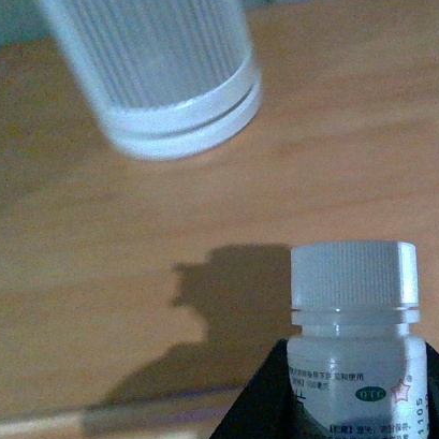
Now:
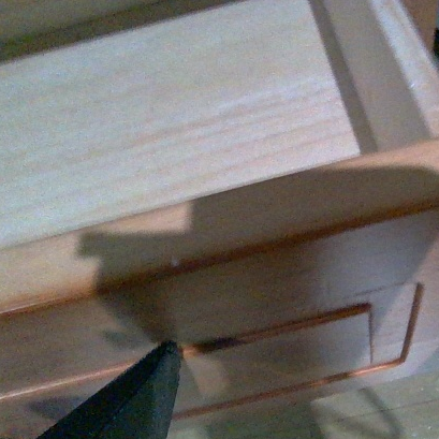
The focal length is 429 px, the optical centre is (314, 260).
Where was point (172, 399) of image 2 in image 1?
on the gripper
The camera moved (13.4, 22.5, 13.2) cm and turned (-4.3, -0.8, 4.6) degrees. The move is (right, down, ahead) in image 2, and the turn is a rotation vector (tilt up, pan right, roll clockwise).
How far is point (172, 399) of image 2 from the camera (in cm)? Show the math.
Same point in image 1: it moves with the camera, so can't triangulate
Depth by eye ≈ 9.4 cm
